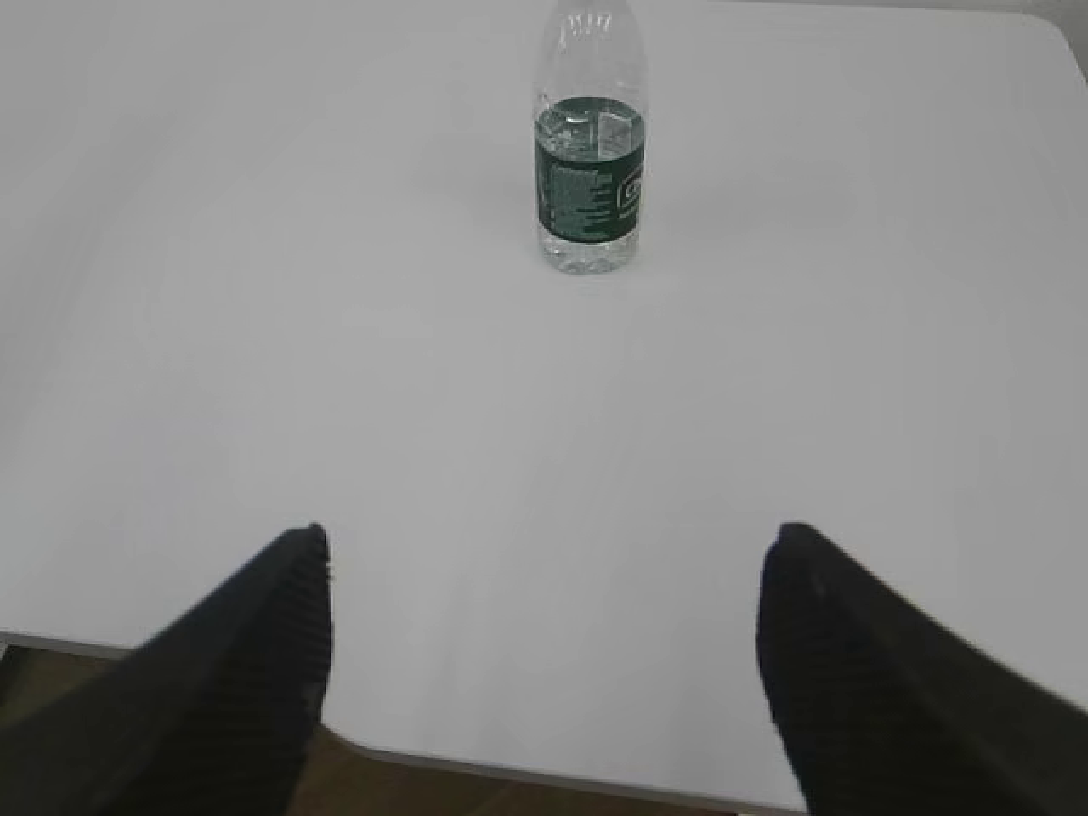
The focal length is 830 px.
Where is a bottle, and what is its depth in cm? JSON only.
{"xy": [590, 72], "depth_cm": 39.7}
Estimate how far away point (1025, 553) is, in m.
0.362
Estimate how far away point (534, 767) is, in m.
0.314
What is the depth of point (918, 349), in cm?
43.5
